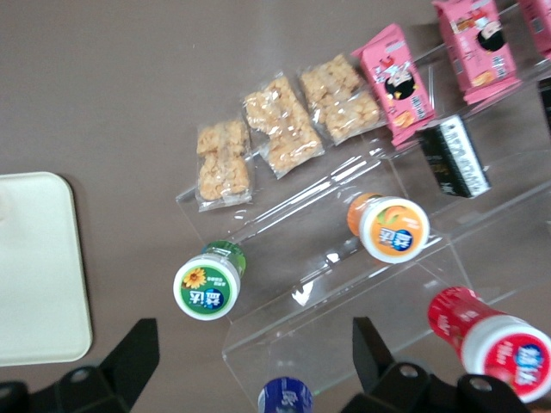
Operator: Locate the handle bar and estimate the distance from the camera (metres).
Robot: no handle bar in this image
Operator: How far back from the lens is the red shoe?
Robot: not in the image
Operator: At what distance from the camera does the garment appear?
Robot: not in view
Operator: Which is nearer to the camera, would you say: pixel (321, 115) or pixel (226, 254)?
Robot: pixel (226, 254)
